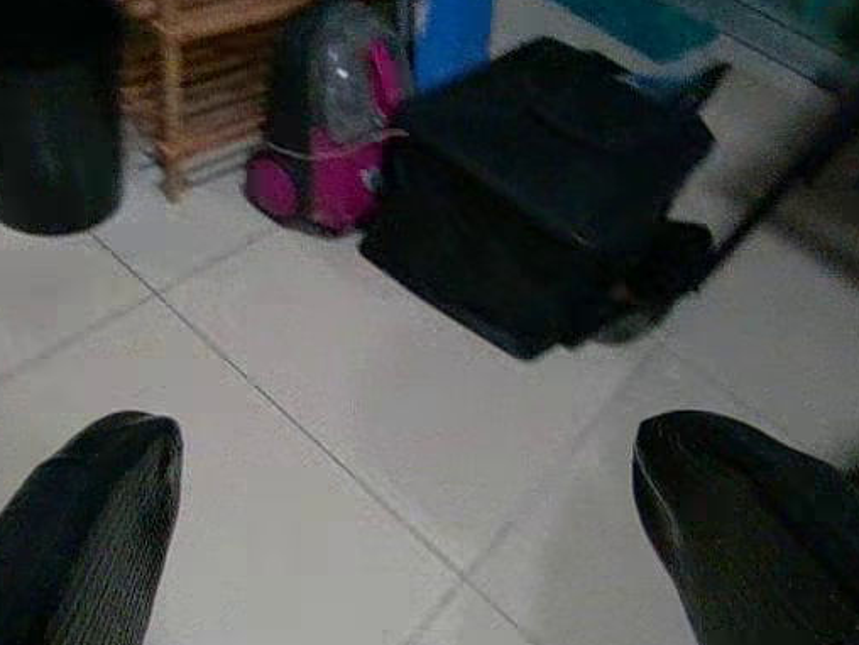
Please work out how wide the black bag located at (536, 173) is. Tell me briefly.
Approximately 55.2 centimetres.
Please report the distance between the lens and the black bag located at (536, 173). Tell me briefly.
Roughly 90.3 centimetres from the viewpoint.
